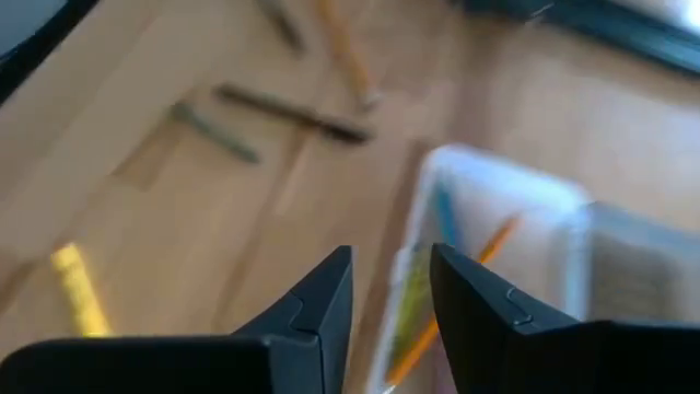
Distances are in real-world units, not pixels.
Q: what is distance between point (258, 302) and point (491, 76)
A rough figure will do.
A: 318mm
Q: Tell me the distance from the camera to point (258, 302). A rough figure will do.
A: 253mm
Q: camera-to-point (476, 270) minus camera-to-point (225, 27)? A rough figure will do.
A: -257mm
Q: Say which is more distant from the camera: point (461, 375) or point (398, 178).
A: point (398, 178)
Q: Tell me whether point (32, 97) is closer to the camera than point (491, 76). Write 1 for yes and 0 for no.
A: 1
